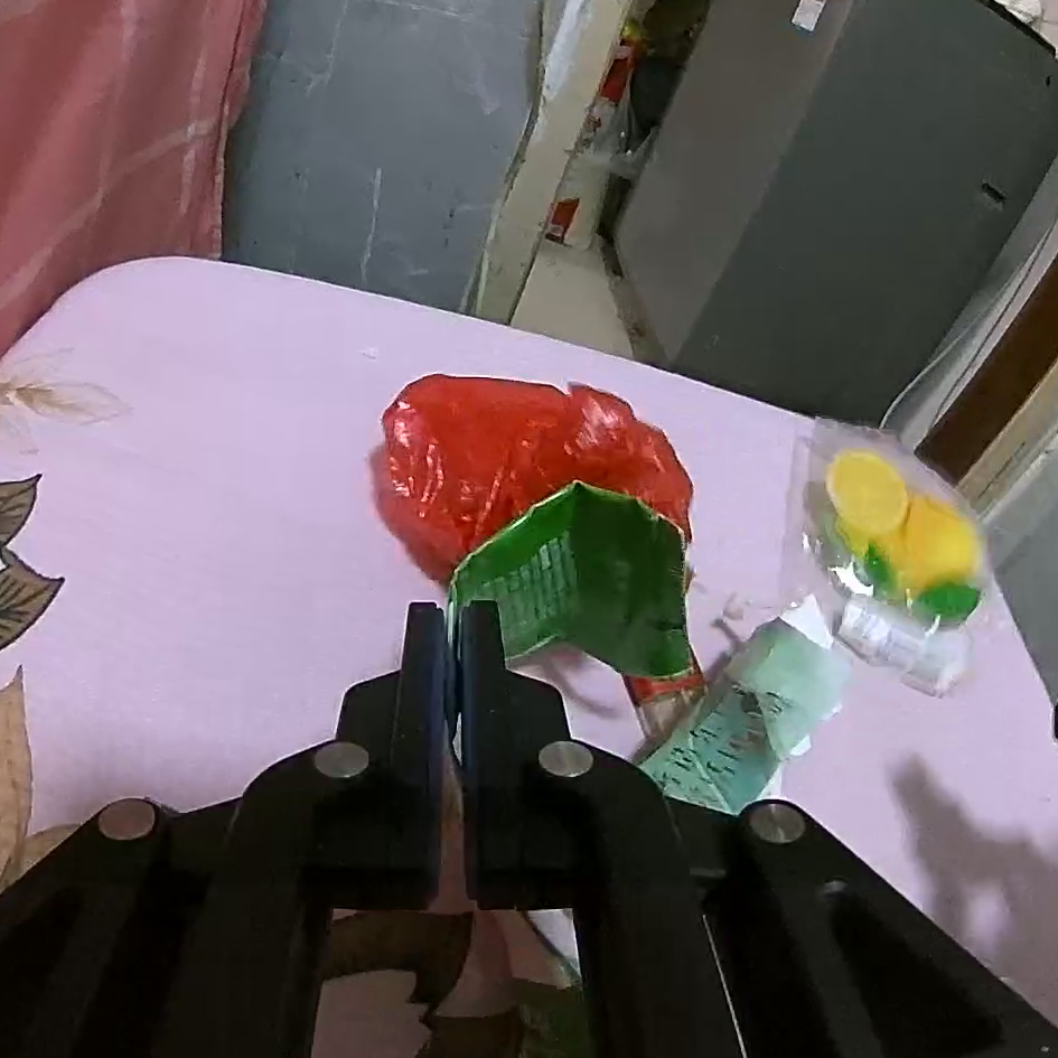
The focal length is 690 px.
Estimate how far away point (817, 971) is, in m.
0.04
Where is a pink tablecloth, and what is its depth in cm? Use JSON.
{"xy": [216, 478], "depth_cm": 20.2}
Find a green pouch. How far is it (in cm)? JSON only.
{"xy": [580, 590], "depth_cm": 13.7}
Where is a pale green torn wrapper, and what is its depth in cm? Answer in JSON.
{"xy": [742, 719], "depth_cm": 14.8}
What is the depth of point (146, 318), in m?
0.24
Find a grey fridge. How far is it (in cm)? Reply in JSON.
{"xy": [832, 142], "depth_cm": 77.7}
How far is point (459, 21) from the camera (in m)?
0.44
